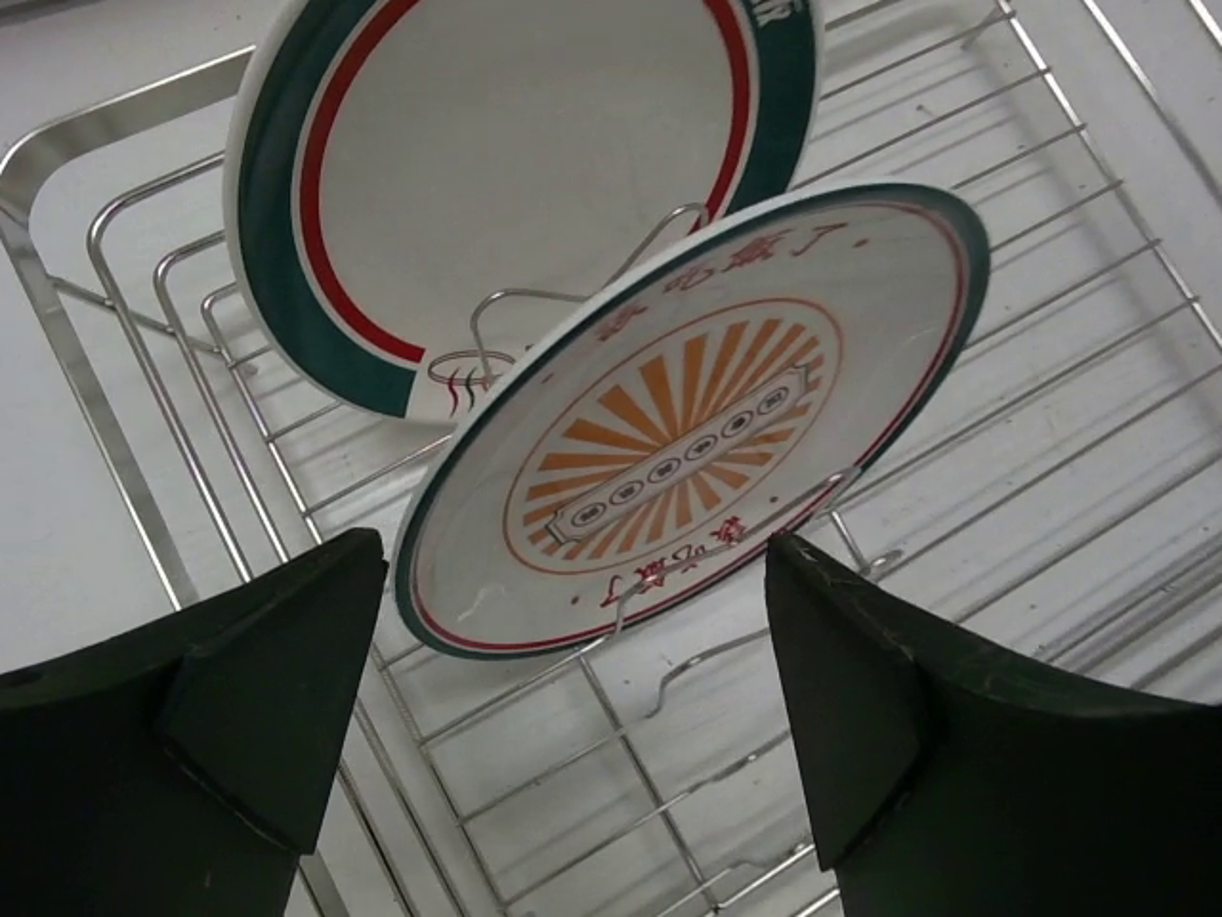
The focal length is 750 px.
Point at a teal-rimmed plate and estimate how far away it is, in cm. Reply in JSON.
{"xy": [753, 367], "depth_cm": 19.9}
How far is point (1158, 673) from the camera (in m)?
0.314
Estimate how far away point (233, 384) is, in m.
0.296
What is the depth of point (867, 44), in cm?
35.2
